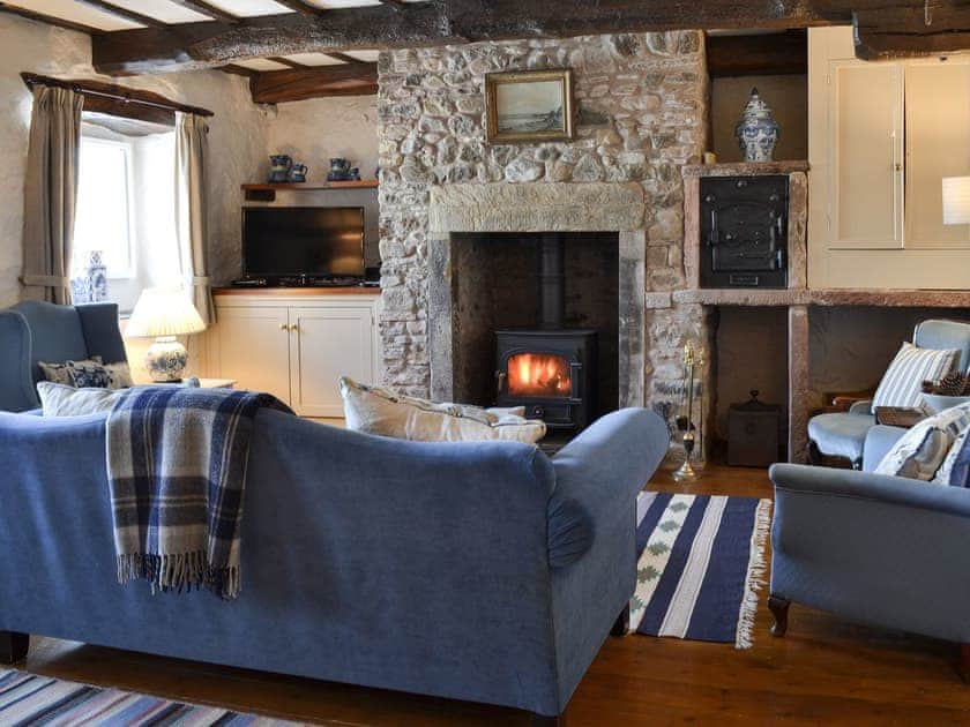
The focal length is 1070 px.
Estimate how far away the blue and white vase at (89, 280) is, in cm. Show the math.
Endpoints: (90, 250), (89, 303)
True size ≈ 32.9 cm
Size in the image = √((90 - 89)² + (303 - 250)²) = 53 px
Distance = focal length × true size / size in the image = 1070 × 32.9 / 53 = 664.2 cm
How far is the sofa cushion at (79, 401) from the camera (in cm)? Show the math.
Endpoints: (37, 389), (118, 398)
True size ≈ 23.8 cm
Size in the image = √((118 - 37)² + (398 - 389)²) = 81 px
Distance = focal length × true size / size in the image = 1070 × 23.8 / 81 = 314.4 cm
